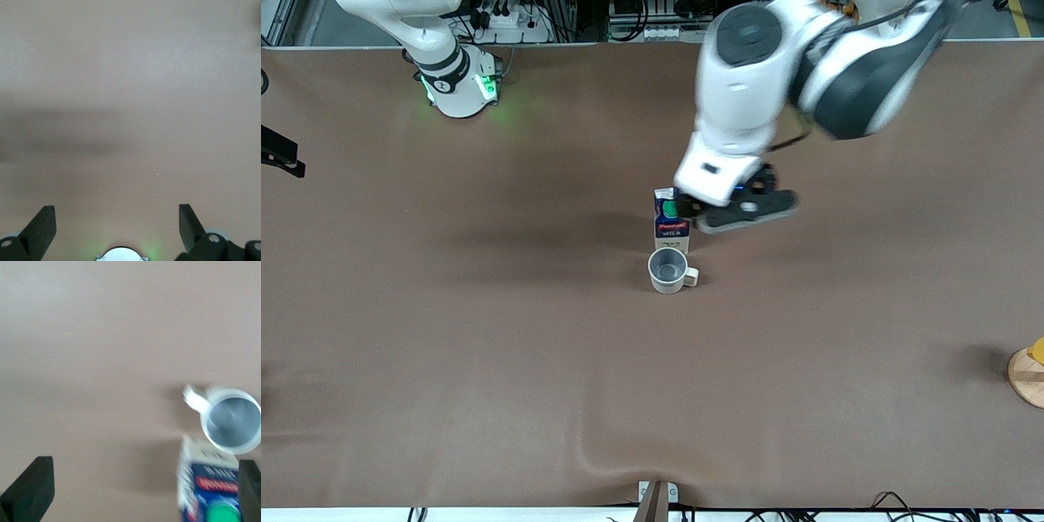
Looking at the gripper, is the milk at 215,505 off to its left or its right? Right!
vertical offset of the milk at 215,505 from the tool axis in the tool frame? Around 12.5 centimetres down, I think.
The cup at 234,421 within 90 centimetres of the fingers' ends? yep
